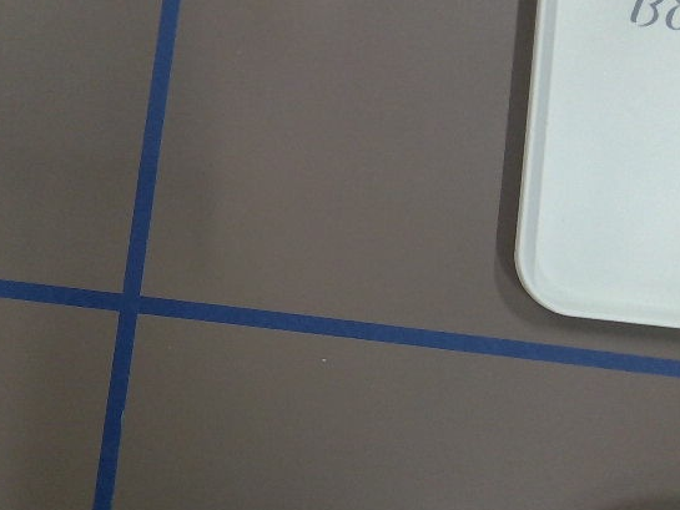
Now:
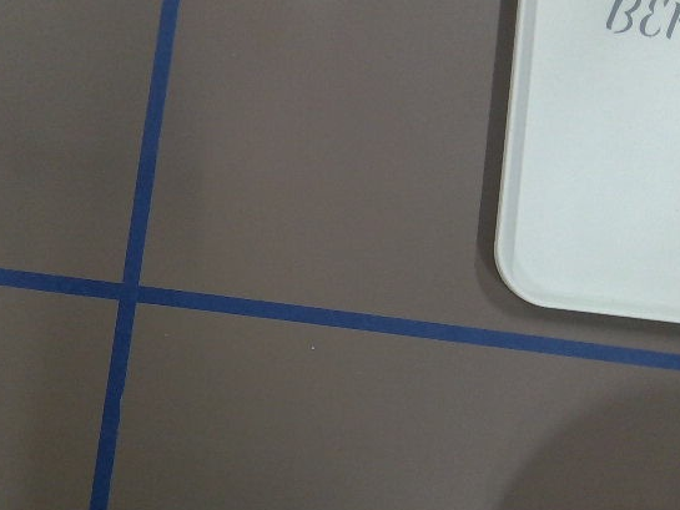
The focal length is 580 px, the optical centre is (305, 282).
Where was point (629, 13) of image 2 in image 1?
[655, 5]
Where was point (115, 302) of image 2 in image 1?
[115, 313]
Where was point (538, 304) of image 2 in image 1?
[560, 313]
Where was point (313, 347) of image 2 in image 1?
[324, 359]
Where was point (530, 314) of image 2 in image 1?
[552, 323]
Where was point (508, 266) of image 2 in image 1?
[529, 272]
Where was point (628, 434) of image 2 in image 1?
[656, 449]
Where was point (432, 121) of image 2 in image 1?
[447, 120]
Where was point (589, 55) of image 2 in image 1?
[613, 49]
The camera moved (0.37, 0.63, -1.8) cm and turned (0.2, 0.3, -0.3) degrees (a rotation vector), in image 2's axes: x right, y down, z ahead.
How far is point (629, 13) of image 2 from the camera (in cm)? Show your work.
Same point in image 1: (655, 5)
Lens distortion: small
Without the rotation = (655, 5) rotated by (-0.2, -0.3, 0.3) degrees = (652, 10)
Disparity in x = 652 - 629 = 23 px
Pixels from centre = 652 - 305 = 347 px
Depth = (focal length * move right - pixels from centre * move ahead) / disparity = (580 * 0.37 - 347 * (-1.8)) / 23 = (214.6 - (-624.6)) / 23 = 839.2 / 23 = 36.5 cm
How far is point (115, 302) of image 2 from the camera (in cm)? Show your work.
Same point in image 1: (115, 313)
Lens distortion: small
Without the rotation = (115, 313) rotated by (-0.2, -0.3, 0.3) degrees = (111, 314)
Disparity in y = 314 - 302 = 12 px
Pixels from centre = 314 - 282 = 32 px
Depth = (focal length * move down - pixels from centre * move ahead) / disparity = (580 * 0.63 - 32 * (-1.8)) / 12 = (365.4 - (-57.6)) / 12 = 423 / 12 = 35.2 cm
